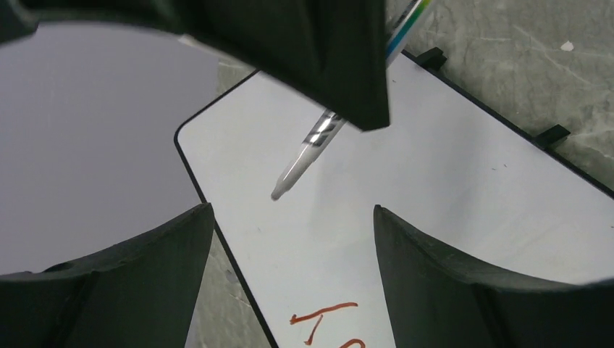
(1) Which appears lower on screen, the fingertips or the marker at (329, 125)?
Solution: The fingertips.
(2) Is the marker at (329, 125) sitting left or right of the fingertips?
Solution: Right!
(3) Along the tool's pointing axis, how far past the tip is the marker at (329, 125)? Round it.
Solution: Approx. 2 cm.
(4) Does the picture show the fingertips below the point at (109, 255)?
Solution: No.
